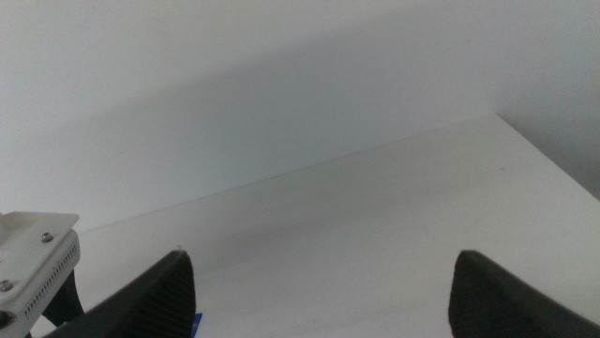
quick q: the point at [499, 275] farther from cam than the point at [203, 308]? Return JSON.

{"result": false}

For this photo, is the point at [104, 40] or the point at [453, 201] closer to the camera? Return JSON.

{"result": "point at [453, 201]"}

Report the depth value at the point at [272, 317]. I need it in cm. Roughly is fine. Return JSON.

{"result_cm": 39}

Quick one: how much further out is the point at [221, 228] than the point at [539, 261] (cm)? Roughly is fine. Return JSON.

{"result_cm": 24}

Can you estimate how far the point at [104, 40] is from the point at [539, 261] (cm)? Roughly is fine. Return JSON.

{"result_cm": 56}

